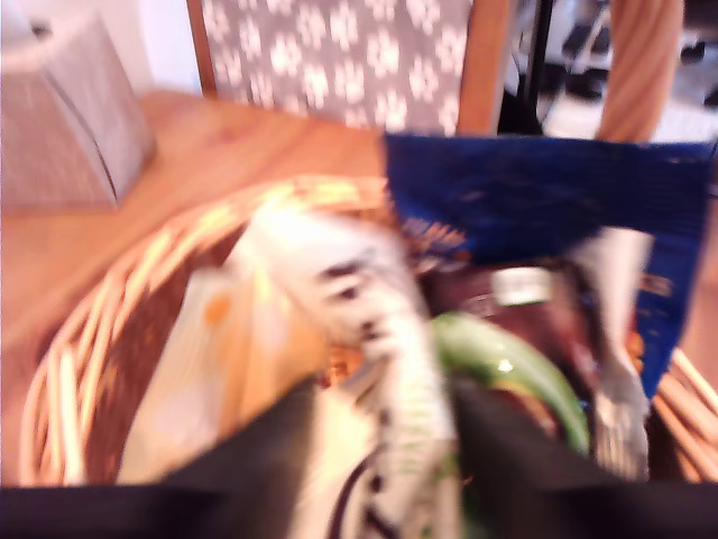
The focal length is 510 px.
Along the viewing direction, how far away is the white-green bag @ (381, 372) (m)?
It's about 0.104 m away.

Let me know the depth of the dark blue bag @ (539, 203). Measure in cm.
About 14.0 cm.

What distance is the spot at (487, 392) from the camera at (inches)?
Looks like 4.5 in.

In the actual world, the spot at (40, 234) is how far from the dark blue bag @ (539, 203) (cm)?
The distance is about 39.8 cm.

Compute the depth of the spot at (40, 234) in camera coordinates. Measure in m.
The spot at (40, 234) sits about 0.398 m away.

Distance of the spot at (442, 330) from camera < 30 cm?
Yes.

